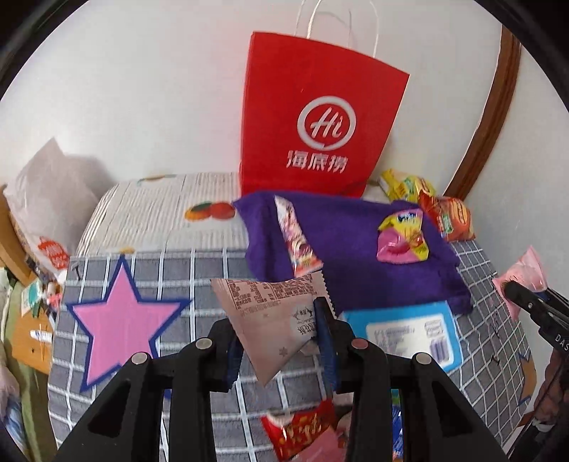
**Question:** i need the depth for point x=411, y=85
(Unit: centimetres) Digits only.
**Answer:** 31.1

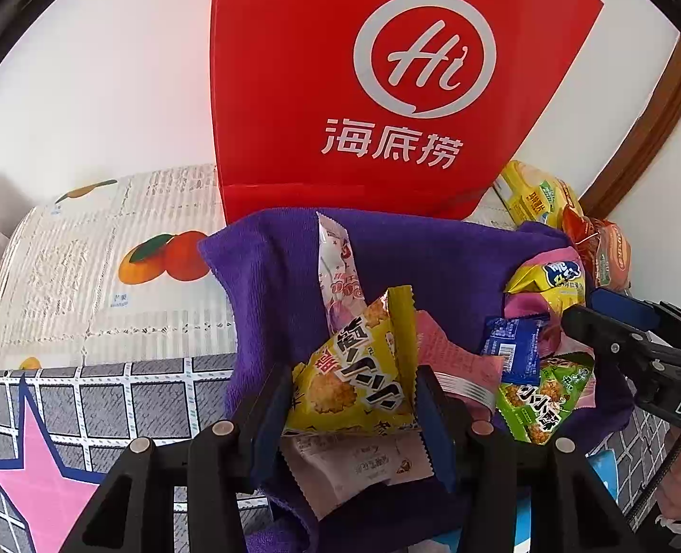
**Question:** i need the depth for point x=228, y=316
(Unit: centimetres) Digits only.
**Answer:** 18.2

